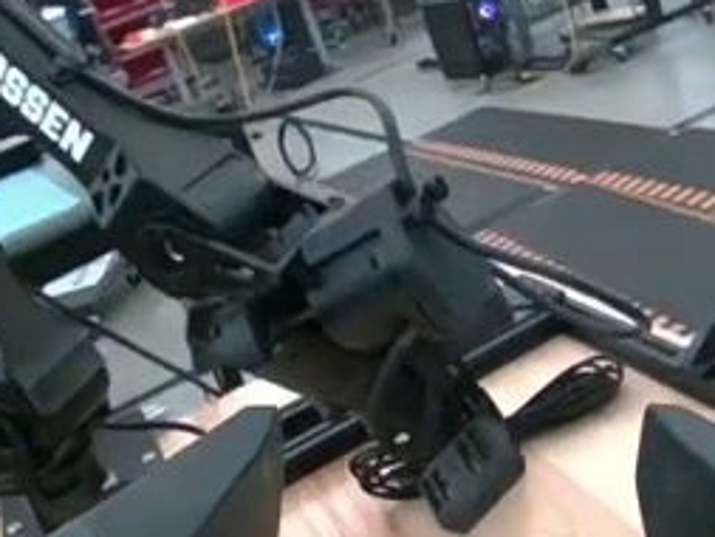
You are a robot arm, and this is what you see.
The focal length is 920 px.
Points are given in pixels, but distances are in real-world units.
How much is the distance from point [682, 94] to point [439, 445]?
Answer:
3588 mm
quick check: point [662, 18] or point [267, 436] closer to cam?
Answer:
point [267, 436]
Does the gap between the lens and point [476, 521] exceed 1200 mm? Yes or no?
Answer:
no
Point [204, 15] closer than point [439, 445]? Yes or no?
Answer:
no
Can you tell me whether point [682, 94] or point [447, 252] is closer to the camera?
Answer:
point [447, 252]
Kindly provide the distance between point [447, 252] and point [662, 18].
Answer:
4735 mm
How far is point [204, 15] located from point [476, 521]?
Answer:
5176 mm
